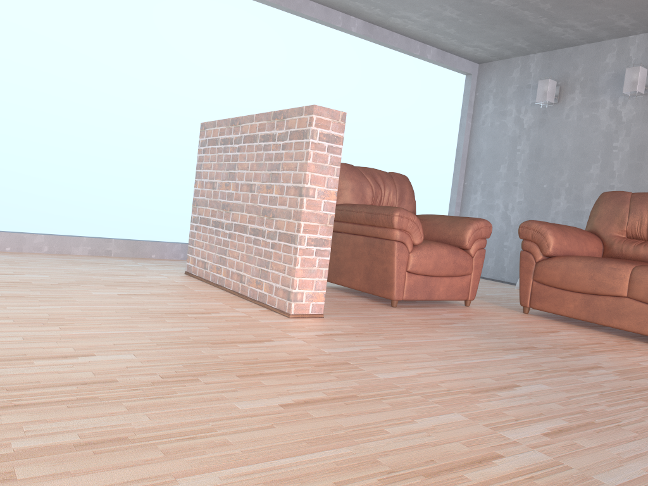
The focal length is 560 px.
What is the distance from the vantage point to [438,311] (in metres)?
3.58

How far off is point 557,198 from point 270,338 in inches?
169

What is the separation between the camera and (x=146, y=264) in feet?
13.7

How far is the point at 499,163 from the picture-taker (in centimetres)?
625

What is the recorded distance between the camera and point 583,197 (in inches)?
214

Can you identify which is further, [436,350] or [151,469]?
[436,350]

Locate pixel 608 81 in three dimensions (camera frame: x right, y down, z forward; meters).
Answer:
(2.69, -1.53, 5.30)

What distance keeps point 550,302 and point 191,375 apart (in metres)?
2.78

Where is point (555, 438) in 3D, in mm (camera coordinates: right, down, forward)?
(635, 537, 1537)

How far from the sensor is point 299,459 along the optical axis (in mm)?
1227

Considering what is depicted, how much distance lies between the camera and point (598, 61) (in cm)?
539

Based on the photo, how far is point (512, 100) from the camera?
6168mm

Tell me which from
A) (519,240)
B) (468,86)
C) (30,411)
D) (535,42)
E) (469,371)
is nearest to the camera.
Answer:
(30,411)

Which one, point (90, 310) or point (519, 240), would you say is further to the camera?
point (519, 240)

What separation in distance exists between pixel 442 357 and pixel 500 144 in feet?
14.7

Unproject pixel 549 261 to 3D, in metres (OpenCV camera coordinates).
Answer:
(1.51, 0.12, 3.75)

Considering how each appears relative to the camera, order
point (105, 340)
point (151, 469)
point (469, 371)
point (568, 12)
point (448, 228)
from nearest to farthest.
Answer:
point (151, 469)
point (105, 340)
point (469, 371)
point (448, 228)
point (568, 12)

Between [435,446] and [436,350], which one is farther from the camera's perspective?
[436,350]

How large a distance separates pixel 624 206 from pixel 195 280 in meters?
3.11

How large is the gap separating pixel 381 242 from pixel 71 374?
224cm

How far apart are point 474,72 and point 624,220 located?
3.12 metres

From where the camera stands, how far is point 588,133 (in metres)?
5.42

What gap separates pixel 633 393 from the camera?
2106mm
